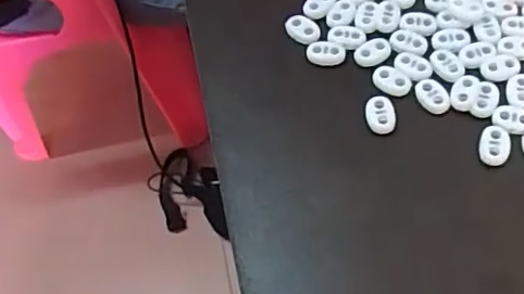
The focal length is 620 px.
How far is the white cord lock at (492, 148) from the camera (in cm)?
32.3
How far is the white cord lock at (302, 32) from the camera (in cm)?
37.1
